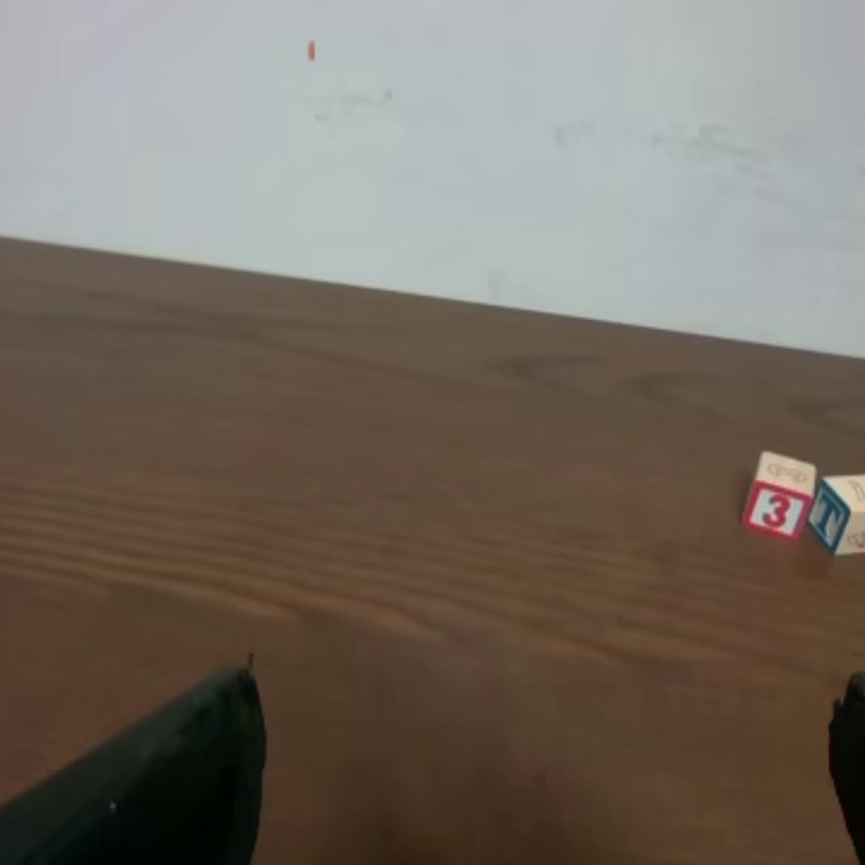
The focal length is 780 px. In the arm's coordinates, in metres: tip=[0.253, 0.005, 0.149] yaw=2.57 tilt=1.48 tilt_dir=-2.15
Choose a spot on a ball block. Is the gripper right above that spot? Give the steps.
Ball block: pixel (782, 488)
Spot straight below the gripper: below the image
Error right in the image ≈ 0.135 m
Error up in the image ≈ 0.256 m
Image right, in the arm's axes = (cos(yaw), sin(yaw)) = (cos(2.57), sin(2.57)) = (-0.841, 0.541)
Image up, in the arm's axes = (-sin(yaw), cos(yaw)) = (-0.541, -0.841)
Move = error right × image right + error up × image up = 0.135 × (-0.841, 0.541) + 0.256 × (-0.541, -0.841) = (-0.252, -0.142) m
Target = tip + move = (0.253, 0.005) + (-0.252, -0.142) = (0.001, -0.137) m
Distance to move = √((-0.252)² + (-0.142)²) = 0.289 m
Lined up (within 0.02 m)? 0.289 ≥ 0.02, so no
